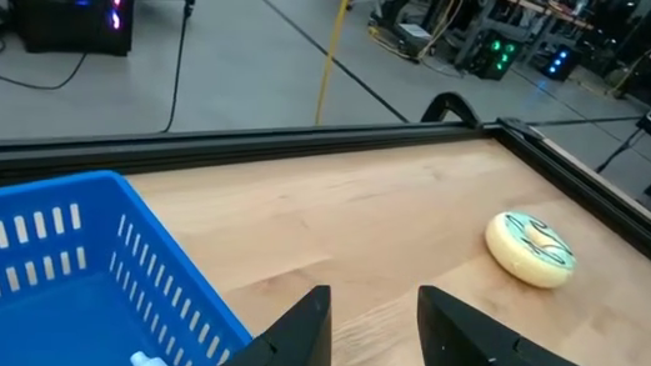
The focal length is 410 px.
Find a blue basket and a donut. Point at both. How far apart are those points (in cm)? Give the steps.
Blue basket: pixel (70, 286), depth ≈ 19.9 cm
Donut: pixel (530, 251), depth ≈ 33.9 cm
Offset across the image ≈ 29.5 cm
Depth offset = 33.9 - 19.9 = 14.0 cm
Distance = √(offset across the image² + depth offset²) = √(29.5² + 14.0²) = 32.7 cm
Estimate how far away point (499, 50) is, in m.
4.318
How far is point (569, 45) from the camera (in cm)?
531.9
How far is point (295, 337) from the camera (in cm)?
7.5
